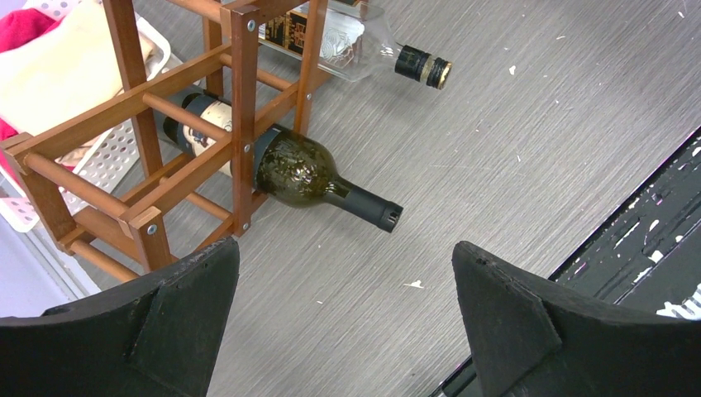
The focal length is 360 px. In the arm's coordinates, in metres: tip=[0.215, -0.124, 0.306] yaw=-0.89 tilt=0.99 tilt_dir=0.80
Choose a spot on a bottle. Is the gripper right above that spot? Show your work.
Bottle: pixel (298, 178)
Where the gripper would land: (392, 239)
Gap right in the picture ≈ -0.085 m
Gap up in the picture ≈ 0.061 m
Picture right, in the arm's axes = (cos(yaw), sin(yaw)) = (cos(-0.89), sin(-0.89)) = (0.629, -0.777)
Picture up, in the arm's axes = (-sin(yaw), cos(yaw)) = (0.777, 0.629)
Move = gap right × picture right + gap up × picture up = -0.085 × (0.629, -0.777) + 0.061 × (0.777, 0.629) = (-0.006, 0.104) m
New position = tip + move = (0.215, -0.124) + (-0.006, 0.104) = (0.209, -0.020) m
Length of the move = √((-0.006)² + 0.104²) = 0.104 m
Lined up (within 0.02 m)? 0.104 ≥ 0.02, so no
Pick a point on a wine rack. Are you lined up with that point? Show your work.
Wine rack: pixel (120, 219)
Where the gripper would land: (392, 239)
Gap right in the picture ≈ -0.162 m
Gap up in the picture ≈ 0.014 m
Picture right, in the arm's axes = (cos(yaw), sin(yaw)) = (cos(-0.89), sin(-0.89)) = (0.629, -0.777)
Picture up, in the arm's axes = (-sin(yaw), cos(yaw)) = (0.777, 0.629)
Move = gap right × picture right + gap up × picture up = -0.162 × (0.629, -0.777) + 0.014 × (0.777, 0.629) = (-0.091, 0.135) m
New position = tip + move = (0.215, -0.124) + (-0.091, 0.135) = (0.124, 0.011) m
Length of the move = √((-0.091)² + 0.135²) = 0.163 m
Lined up (within 0.02 m)? 0.163 ≥ 0.02, so no
